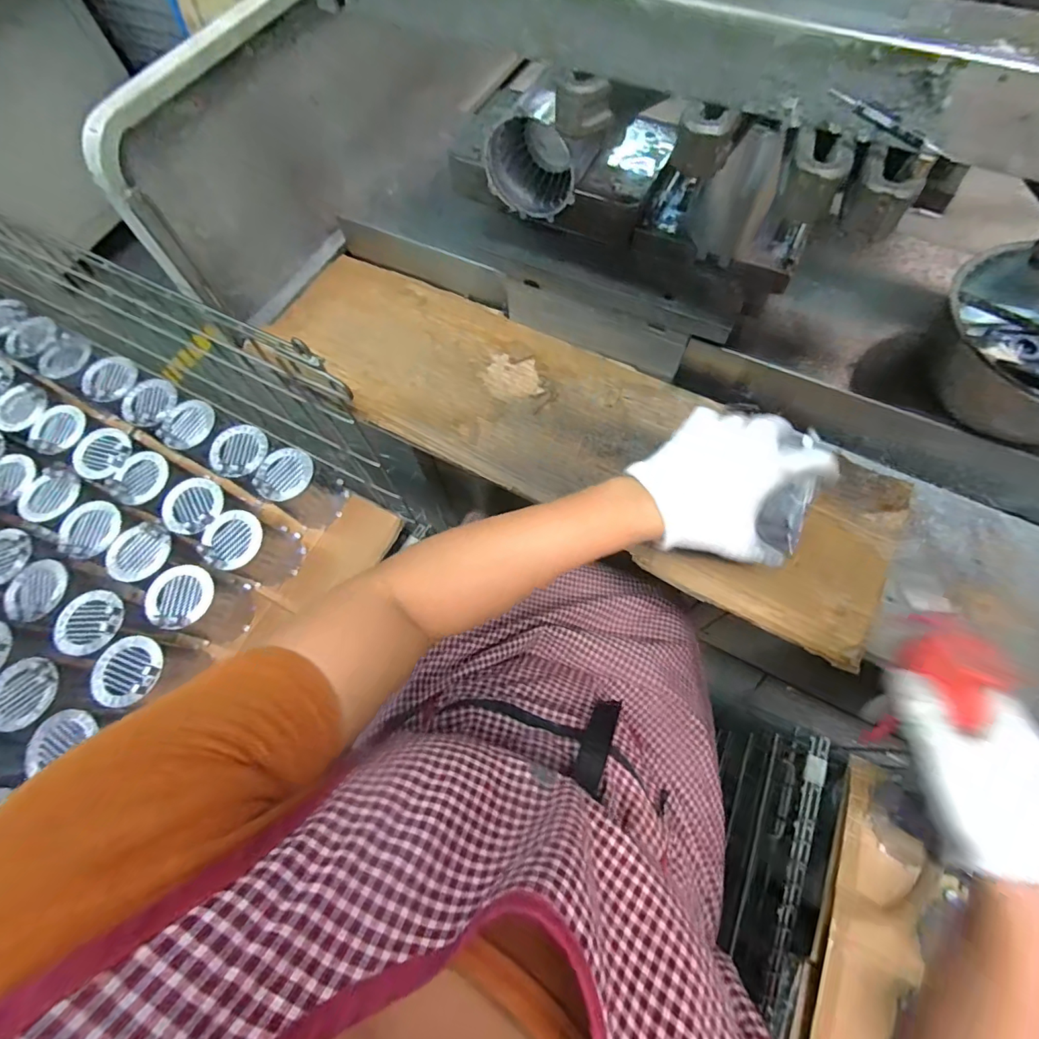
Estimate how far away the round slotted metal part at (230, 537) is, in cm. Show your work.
Edge pixels: (199, 541), (262, 541)
Real size ≈ 9.0 cm
Size in pixels = 262 − 199 = 63 px
Focal length ≈ 490 px
Depth = focal length × real size ÷ size in pixels = 490 × 9.0 ÷ 63 = 70.0 cm
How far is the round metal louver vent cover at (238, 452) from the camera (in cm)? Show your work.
Edge pixels: (208, 452), (268, 452)
Real size ≈ 9.2 cm
Size in pixels = 268 − 208 = 60 px
Depth = focal length × real size ÷ size in pixels = 490 × 9.2 ÷ 60 = 75.1 cm
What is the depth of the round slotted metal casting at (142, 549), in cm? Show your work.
Edge pixels: (105, 553), (170, 553)
Real size ≈ 9.3 cm
Size in pixels = 170 − 105 = 65 px
Depth = focal length × real size ÷ size in pixels = 490 × 9.3 ÷ 65 = 70.1 cm
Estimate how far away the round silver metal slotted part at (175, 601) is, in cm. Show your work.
Edge pixels: (143, 597), (213, 597)
Real size ≈ 9.6 cm
Size in pixels = 213 − 143 = 70 px
Depth = focal length × real size ÷ size in pixels = 490 × 9.6 ÷ 70 = 67.2 cm
